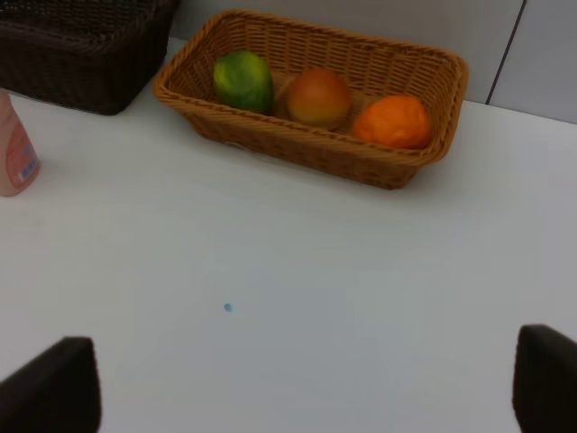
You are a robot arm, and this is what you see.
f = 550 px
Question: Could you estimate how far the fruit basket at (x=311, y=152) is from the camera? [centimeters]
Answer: It's roughly 52.0 cm from the lens.

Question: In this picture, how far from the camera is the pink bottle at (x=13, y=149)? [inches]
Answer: Approximately 18.8 in.

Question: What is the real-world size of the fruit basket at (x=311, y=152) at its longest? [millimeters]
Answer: Looks like 281 mm.

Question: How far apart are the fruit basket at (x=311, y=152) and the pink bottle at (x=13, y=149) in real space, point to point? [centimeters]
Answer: Straight line: 26.1 cm.

